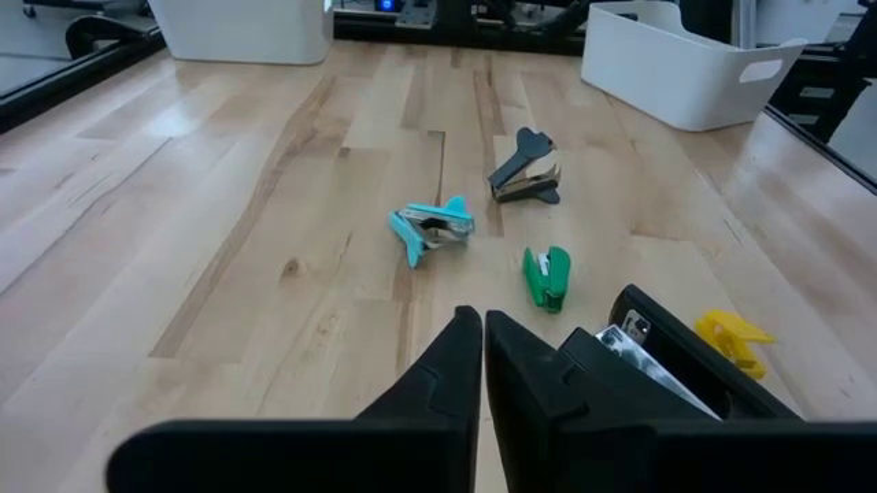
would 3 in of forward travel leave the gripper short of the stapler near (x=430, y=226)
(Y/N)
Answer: Y.
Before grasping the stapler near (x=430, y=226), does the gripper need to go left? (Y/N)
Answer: Y.
